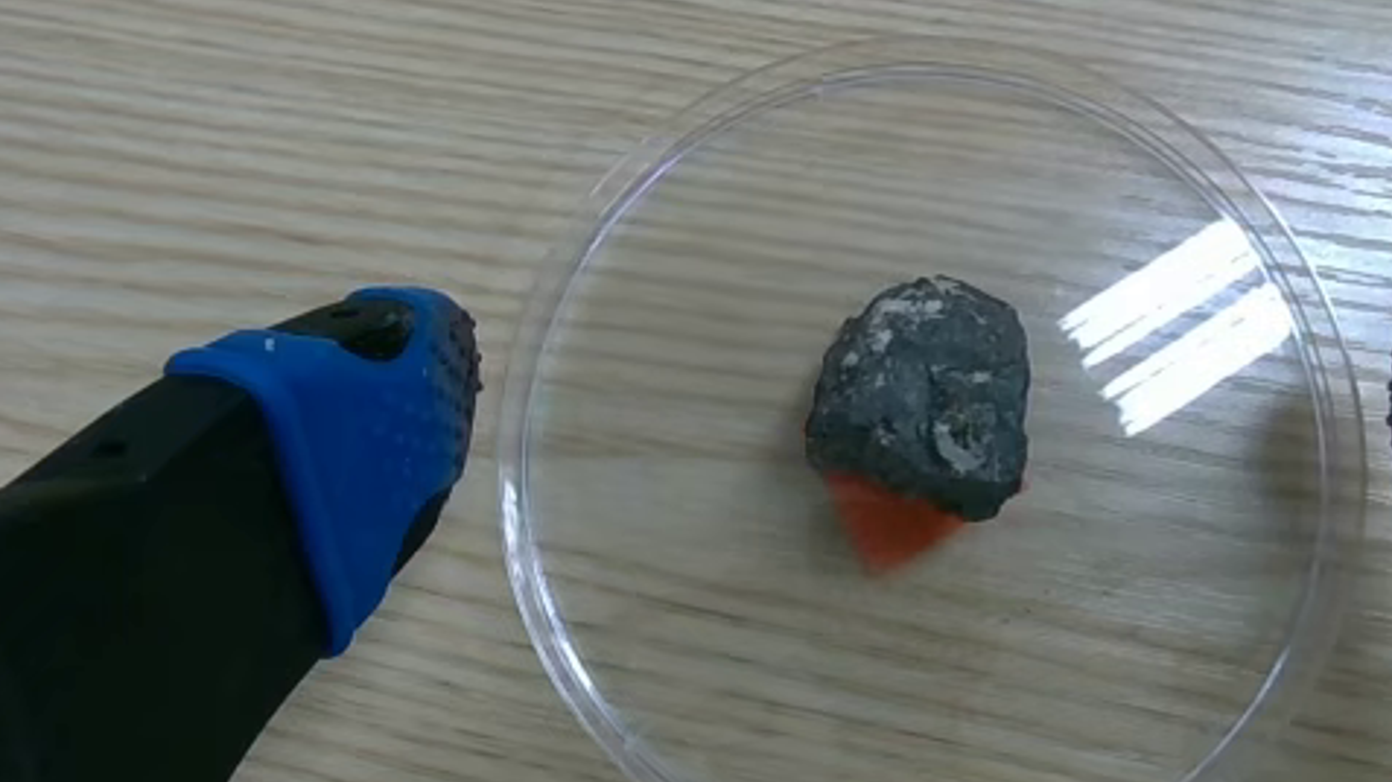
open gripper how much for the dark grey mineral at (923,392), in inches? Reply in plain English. The real width of the dark grey mineral at (923,392) is roughly 0.9 in.
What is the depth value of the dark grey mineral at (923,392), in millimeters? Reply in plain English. The distance between the lens and the dark grey mineral at (923,392) is 120 mm.
